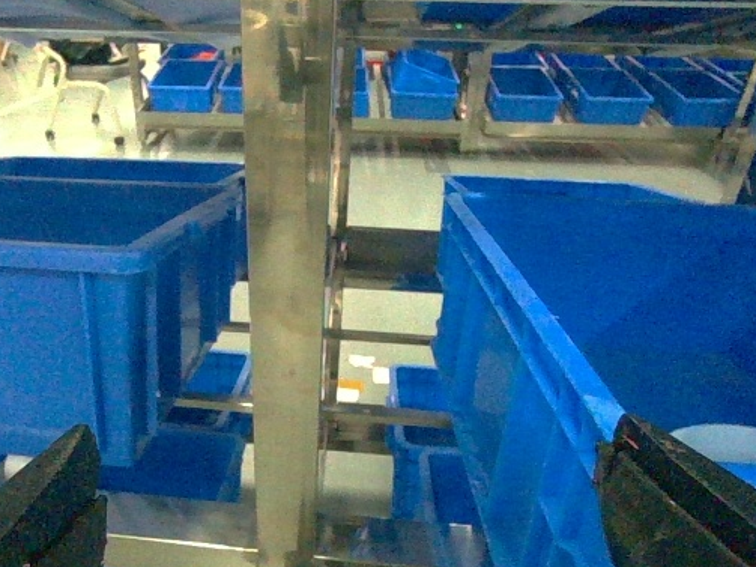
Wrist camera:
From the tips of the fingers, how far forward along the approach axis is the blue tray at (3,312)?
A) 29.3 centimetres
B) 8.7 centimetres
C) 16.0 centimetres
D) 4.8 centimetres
A

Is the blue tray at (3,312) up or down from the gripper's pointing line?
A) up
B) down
B

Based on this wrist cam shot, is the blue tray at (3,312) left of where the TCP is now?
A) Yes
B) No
A

